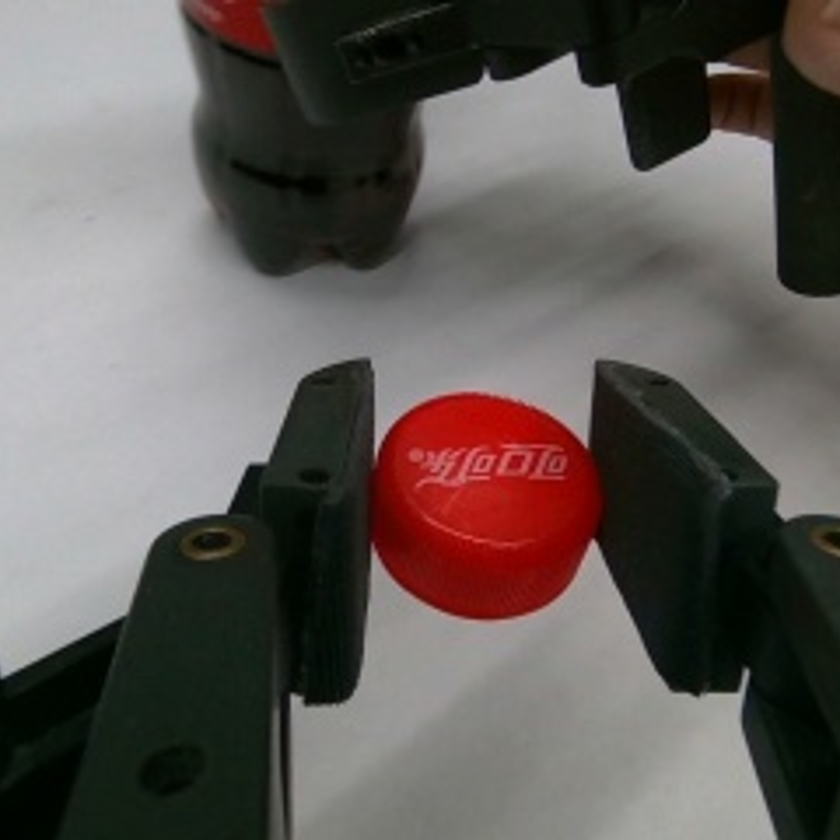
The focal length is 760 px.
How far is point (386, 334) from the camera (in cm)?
20.8
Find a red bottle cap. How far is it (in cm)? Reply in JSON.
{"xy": [488, 505], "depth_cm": 9.5}
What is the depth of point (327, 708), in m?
0.149
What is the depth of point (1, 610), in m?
0.151
